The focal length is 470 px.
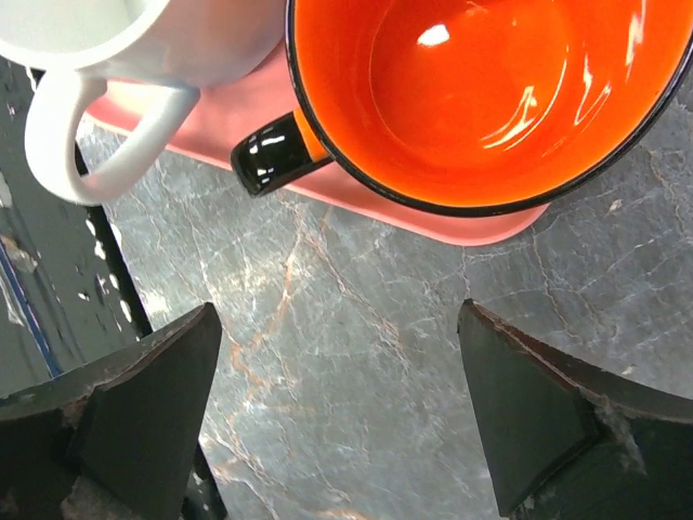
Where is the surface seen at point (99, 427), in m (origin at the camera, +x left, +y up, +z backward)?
(0.040, -0.027, -0.076)

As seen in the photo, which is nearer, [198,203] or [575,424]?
[575,424]

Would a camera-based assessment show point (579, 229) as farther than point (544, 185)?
Yes

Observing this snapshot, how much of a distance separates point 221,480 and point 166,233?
0.14 meters

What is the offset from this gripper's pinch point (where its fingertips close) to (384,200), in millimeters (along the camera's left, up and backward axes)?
(-19, 42, -47)

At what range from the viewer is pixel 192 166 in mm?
216

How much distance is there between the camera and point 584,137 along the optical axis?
0.12 metres

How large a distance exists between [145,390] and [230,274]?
0.14m

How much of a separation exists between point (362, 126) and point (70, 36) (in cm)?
9.4

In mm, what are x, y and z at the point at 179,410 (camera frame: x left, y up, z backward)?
(40, -36, -111)

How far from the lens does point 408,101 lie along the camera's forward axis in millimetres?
183

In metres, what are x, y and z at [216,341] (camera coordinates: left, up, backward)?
(0.041, -0.026, -0.146)

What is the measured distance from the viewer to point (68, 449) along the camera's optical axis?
0.07 m

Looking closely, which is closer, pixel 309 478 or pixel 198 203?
pixel 198 203

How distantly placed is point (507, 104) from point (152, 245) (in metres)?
0.17

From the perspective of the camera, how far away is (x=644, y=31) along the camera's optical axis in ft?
0.35

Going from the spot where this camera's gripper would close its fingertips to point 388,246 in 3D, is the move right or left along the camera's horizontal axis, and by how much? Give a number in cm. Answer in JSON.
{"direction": "right", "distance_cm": 2.1}

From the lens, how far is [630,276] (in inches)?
7.57

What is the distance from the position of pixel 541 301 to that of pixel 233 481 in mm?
190

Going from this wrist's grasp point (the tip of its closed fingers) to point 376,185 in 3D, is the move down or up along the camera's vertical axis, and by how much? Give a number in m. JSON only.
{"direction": "up", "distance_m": 0.035}

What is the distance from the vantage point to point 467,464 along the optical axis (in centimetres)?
22.8

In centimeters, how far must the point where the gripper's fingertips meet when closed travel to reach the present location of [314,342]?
8.2

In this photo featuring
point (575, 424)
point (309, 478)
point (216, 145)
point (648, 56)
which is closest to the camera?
point (575, 424)

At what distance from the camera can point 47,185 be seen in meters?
0.14

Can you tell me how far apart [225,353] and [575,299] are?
167 mm

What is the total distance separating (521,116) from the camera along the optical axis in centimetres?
17.5

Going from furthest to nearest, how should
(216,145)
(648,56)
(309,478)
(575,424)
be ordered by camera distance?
(309,478) → (216,145) → (648,56) → (575,424)
